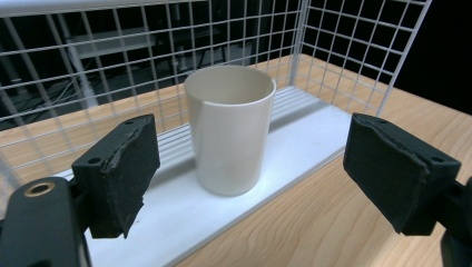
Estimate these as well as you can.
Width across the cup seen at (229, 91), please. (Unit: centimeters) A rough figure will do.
6 centimeters

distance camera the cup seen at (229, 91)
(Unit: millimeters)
236 millimeters

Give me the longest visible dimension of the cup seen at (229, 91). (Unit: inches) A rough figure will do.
5 inches

